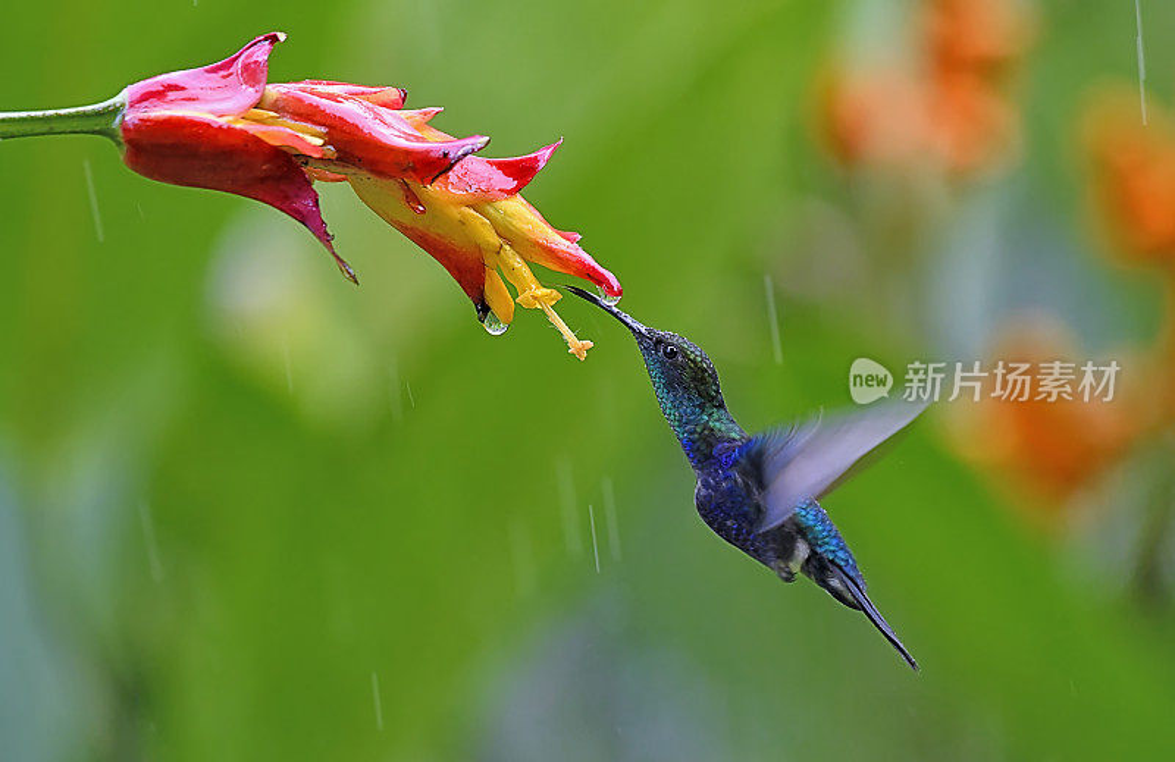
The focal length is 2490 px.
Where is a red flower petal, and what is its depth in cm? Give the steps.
Position in the image: (222, 166)
Edges: (122, 122), (354, 275)
Span in pixels = sqrt((354 - 122)^2 + (275 - 122)^2) = 278 px
Actual span: about 5.5 cm
Distance from the camera = focal length * actual span / span in pixels = 2490 * 5.5 / 278 = 49.3 cm
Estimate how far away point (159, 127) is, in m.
0.500
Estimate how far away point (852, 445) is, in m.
0.571
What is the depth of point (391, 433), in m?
0.729
